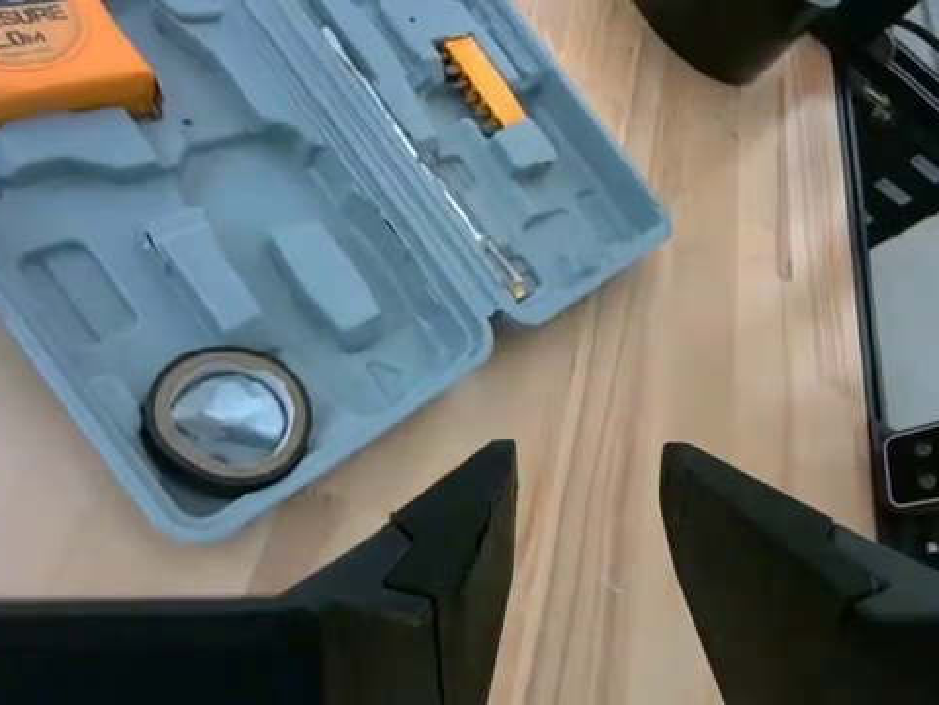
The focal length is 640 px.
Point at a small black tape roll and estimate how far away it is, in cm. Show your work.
Pixel: (227, 478)
Edges: (155, 382), (302, 456)
Size in the image = sqrt((302 - 155)**2 + (456 - 382)**2) = 165 px
Actual size ~ 4.5 cm
Distance = focal length * actual size / size in the image = 640 * 4.5 / 165 = 17.5 cm
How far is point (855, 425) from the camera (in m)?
0.37
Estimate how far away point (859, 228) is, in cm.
46.5
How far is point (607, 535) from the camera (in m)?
0.25
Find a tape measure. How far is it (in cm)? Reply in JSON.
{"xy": [18, 59], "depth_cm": 18.1}
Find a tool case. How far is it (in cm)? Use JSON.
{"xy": [267, 222], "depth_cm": 22.0}
